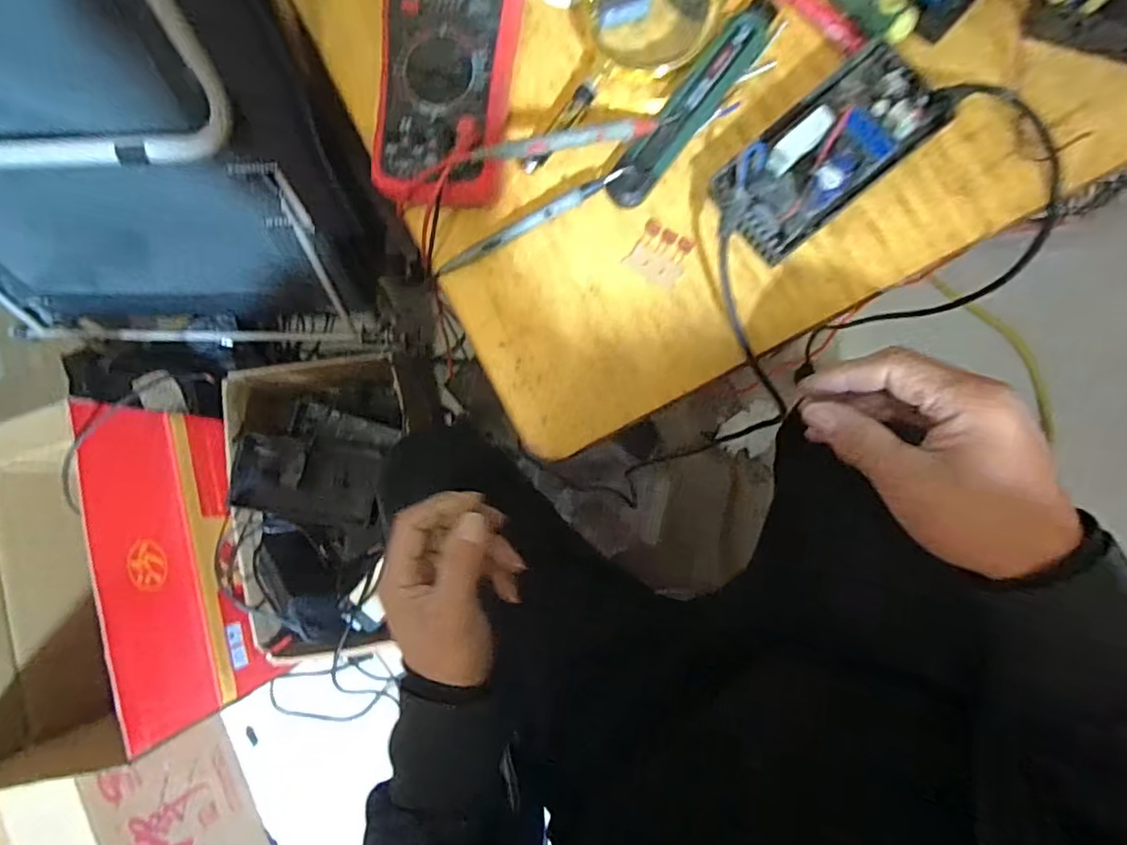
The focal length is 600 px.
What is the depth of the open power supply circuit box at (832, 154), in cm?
37.9
